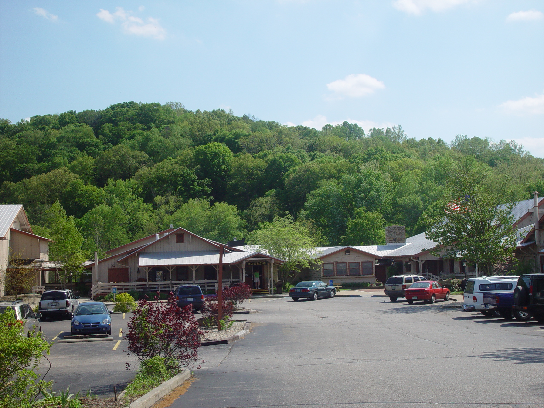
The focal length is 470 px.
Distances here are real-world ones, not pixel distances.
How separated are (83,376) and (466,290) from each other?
18.0m

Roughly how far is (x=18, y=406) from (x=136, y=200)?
72323 mm

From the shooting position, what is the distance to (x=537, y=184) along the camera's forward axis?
65.1 meters

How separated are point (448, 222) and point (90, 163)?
6553 cm

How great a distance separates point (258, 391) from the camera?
8.27 metres

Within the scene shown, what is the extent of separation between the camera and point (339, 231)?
71.1 meters

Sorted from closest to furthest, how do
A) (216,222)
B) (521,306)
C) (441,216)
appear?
(521,306), (441,216), (216,222)

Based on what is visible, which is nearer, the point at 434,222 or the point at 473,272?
the point at 434,222

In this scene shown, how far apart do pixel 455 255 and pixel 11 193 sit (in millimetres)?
68288

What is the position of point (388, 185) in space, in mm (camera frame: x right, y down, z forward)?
(18988, -3018, 76875)

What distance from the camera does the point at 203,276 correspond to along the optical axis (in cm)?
4475

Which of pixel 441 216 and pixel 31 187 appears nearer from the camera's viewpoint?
pixel 441 216

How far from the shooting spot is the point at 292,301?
3550 cm

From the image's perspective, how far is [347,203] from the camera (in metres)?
71.7

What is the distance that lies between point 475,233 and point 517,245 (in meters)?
8.02

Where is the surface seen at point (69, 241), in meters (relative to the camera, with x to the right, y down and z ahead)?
(-17.79, 3.29, 41.53)

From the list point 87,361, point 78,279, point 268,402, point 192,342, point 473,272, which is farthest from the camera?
point 78,279

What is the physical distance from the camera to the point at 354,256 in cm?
4822

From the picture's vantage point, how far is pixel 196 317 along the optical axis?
77.8 ft

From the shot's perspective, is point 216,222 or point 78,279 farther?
point 216,222

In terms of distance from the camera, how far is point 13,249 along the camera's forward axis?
142 ft

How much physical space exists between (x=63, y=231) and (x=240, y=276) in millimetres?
16467

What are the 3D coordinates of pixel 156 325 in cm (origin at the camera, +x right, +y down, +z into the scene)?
(-233, 245, 955)
